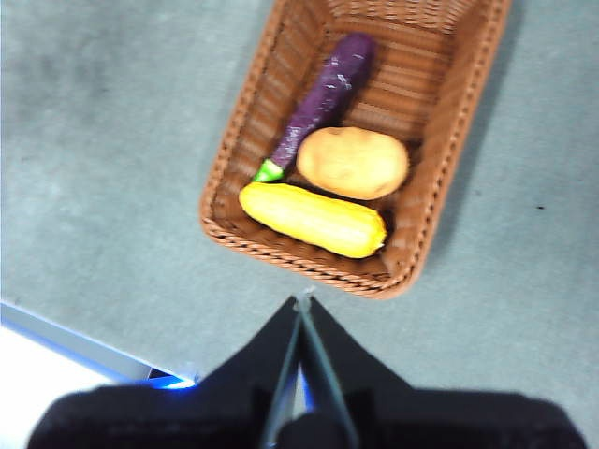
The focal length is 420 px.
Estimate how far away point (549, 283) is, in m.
0.367
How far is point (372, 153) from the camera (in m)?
0.337
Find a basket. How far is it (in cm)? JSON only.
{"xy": [398, 92], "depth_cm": 40.5}
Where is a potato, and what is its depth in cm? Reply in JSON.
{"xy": [352, 163], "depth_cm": 33.8}
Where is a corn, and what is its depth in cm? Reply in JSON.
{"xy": [314, 219], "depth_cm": 35.3}
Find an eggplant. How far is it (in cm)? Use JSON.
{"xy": [324, 98], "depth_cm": 36.9}
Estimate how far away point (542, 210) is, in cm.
37.7
